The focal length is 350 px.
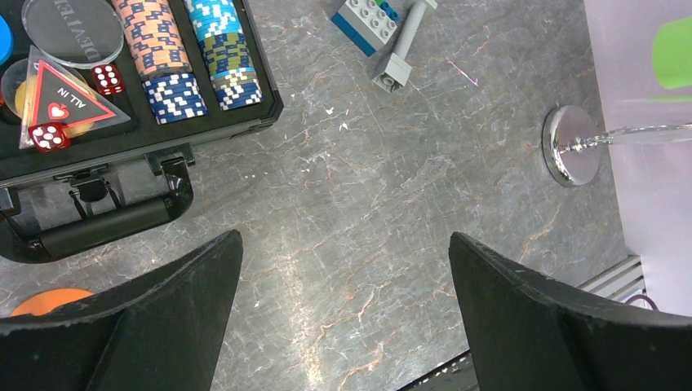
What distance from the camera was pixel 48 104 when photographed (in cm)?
24.6

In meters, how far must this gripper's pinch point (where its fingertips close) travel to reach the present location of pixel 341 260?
0.264

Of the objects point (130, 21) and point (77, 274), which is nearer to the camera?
point (130, 21)

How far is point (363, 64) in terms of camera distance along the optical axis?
1.429 ft

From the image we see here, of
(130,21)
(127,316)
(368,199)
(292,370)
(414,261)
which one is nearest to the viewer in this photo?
(127,316)

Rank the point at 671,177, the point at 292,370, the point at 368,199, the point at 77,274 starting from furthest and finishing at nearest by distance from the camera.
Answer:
the point at 671,177, the point at 368,199, the point at 292,370, the point at 77,274

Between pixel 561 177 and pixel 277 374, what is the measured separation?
0.546m

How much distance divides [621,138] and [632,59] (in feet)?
0.599

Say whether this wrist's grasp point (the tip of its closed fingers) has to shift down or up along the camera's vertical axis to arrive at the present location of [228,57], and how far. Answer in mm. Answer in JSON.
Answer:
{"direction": "up", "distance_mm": 135}

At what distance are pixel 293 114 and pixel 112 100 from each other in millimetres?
170

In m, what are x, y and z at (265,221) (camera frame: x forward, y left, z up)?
(0.369, 0.090, -0.026)

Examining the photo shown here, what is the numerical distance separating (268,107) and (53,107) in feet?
0.513

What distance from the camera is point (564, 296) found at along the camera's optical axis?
81mm

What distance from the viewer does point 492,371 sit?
104 millimetres

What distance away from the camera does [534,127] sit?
23.18 inches

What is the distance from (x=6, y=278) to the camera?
271 mm

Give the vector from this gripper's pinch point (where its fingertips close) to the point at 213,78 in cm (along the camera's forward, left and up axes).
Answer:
(14.7, 11.5, 11.9)

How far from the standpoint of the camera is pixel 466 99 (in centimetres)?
51.7

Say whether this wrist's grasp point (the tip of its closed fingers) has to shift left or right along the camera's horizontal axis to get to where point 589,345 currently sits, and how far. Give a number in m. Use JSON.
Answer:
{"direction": "right", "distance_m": 0.045}

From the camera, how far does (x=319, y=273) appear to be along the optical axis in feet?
1.291

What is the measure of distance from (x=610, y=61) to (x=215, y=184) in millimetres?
766

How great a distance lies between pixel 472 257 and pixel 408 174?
344mm

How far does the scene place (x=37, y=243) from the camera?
263 millimetres

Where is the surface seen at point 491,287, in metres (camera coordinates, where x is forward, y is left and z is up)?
(0.104, -0.041, -0.027)

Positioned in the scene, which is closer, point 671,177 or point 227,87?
point 227,87

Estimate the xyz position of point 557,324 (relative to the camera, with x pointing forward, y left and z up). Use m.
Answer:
(0.072, -0.042, -0.026)

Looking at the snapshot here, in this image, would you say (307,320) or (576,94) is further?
(576,94)
